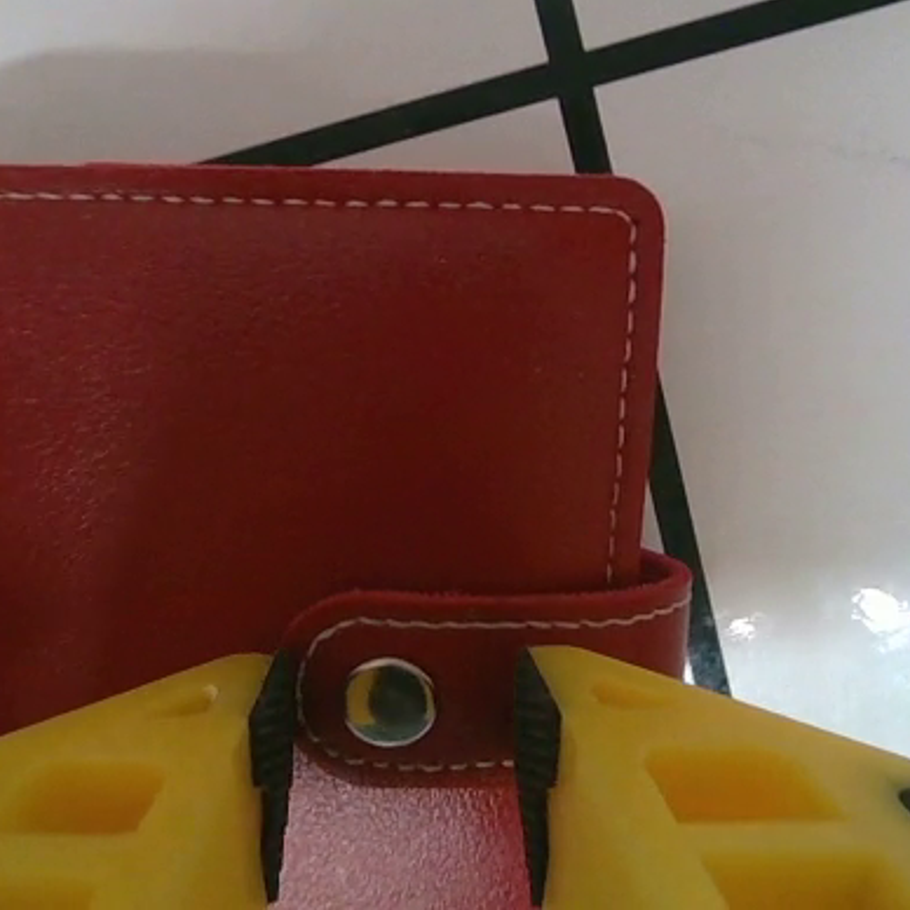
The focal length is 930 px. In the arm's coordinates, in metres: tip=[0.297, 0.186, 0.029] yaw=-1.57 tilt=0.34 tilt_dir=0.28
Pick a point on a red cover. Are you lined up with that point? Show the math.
Red cover: pixel (327, 416)
Going straight down, the gripper lands at: (402, 698)
Error right in the picture ≈ -0.007 m
Error up in the picture ≈ 0.028 m
Picture right, in the arm's axes = (cos(yaw), sin(yaw)) = (cos(-1.57), sin(-1.57)) = (0.001, -1.000)
Picture up, in the arm's axes = (-sin(yaw), cos(yaw)) = (1.000, 0.001)
Move = error right × picture right + error up × picture up = -0.007 × (0.001, -1.000) + 0.028 × (1.000, 0.001) = (0.028, 0.007) m
New position = tip + move = (0.297, 0.186) + (0.028, 0.007) = (0.325, 0.193) m
Length of the move = √(0.028² + 0.007²) = 0.029 m
Lined up (within 0.02 m)? 0.029 ≥ 0.02, so no
